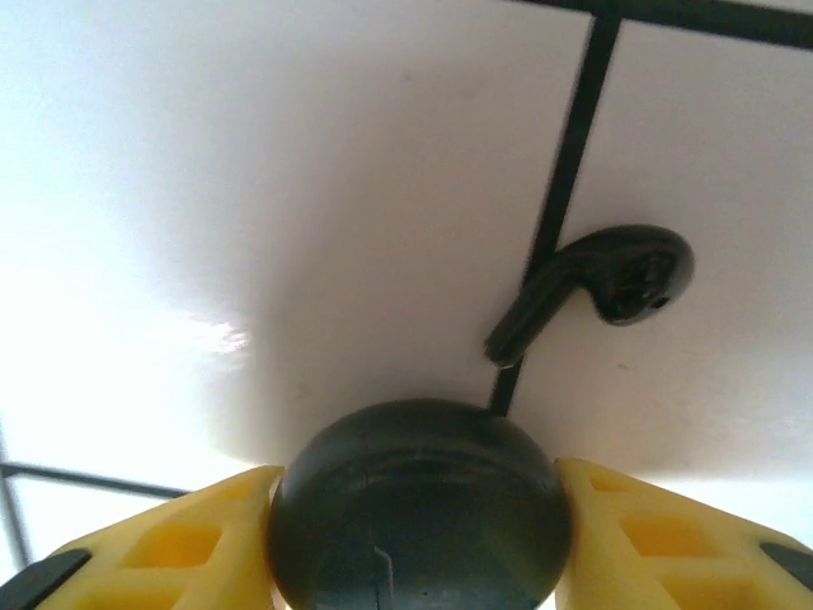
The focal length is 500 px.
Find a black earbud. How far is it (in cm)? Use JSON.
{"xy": [623, 273], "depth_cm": 7.1}
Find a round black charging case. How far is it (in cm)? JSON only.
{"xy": [419, 522], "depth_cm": 7.3}
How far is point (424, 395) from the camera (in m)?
0.091
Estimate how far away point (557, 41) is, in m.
0.066
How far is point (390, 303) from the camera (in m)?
0.084
